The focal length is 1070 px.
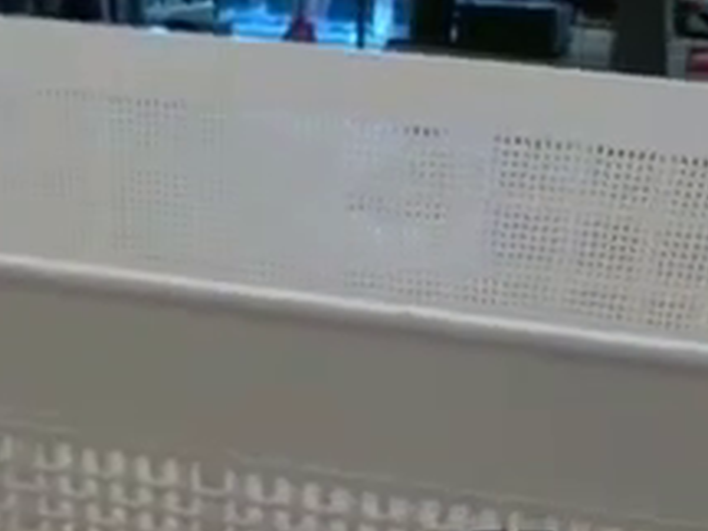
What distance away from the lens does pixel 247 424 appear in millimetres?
135

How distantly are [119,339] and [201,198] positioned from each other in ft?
0.973

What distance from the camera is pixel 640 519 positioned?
5.01 inches

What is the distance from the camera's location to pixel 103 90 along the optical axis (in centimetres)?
43.0

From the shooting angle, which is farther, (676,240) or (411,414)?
(676,240)

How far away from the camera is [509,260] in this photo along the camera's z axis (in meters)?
0.402

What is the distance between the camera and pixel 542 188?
1.296 feet

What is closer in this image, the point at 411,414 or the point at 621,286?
the point at 411,414

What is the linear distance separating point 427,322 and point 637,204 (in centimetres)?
28.1

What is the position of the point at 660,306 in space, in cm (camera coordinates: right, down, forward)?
(11.4, 1.6, 39.0)

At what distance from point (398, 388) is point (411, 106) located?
0.286 meters

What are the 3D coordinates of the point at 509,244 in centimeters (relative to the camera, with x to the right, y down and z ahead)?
(5.9, -0.7, 40.1)

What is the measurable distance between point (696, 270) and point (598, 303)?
3.8cm

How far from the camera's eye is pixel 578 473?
12.7 cm

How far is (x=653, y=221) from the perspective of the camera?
38.6 centimetres

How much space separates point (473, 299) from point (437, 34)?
0.883 m

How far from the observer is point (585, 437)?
125mm

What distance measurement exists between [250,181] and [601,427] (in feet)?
1.016

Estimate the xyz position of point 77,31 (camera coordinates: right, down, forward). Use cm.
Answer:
(-10.7, -8.9, 42.8)

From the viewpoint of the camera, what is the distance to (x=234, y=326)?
0.130 metres
